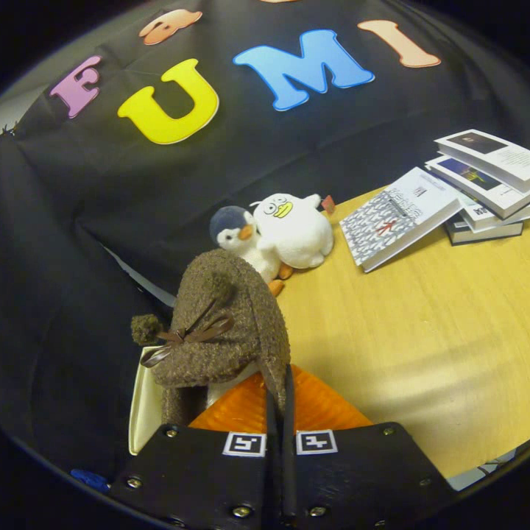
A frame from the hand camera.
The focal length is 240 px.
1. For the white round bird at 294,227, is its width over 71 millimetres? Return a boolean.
true
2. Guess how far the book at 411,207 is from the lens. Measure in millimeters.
approx. 412 millimetres
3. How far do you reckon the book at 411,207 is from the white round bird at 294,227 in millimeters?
approx. 251 millimetres
